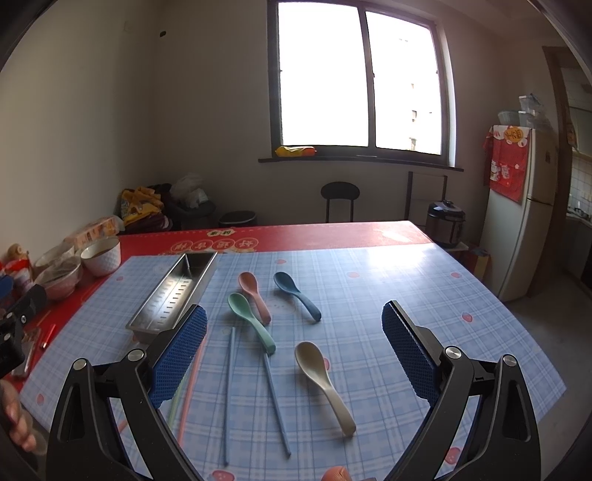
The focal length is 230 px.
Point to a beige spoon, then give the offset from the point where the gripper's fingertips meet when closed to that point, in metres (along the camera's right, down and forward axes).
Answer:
(323,381), offset (0.039, 0.133, 0.120)

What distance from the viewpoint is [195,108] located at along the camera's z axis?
1.224 metres

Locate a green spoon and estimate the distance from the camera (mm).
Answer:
(250, 319), 355 mm

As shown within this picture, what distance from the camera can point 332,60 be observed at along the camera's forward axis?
1.204m

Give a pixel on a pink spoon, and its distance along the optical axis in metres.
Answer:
(254, 292), 0.435 metres

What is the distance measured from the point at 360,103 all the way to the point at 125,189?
5.332 ft

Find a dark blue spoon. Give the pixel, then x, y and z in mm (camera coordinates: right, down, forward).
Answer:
[296,293], at (8, 89, 422)

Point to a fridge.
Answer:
(521, 211)

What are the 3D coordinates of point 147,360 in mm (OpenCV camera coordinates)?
(-52, 42, 63)

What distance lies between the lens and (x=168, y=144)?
129.8 cm

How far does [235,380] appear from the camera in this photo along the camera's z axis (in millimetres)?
265

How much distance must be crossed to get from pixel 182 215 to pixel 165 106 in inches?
33.26

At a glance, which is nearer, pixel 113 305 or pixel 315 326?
pixel 315 326

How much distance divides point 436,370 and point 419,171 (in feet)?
5.617

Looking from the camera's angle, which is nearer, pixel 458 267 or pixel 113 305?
pixel 113 305

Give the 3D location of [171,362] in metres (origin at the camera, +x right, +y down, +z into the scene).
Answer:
(-0.047, 0.045, 0.072)

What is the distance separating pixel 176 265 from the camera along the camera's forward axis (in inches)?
19.14

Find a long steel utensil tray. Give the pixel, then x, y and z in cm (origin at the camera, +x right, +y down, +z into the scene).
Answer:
(174, 292), at (-26.0, 10.2, 45.4)

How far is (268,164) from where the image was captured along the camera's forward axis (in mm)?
1389

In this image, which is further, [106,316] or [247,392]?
[106,316]

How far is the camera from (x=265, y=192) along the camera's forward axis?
1.457m

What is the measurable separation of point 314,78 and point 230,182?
3.082 feet

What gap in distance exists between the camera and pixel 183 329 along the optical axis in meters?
0.086
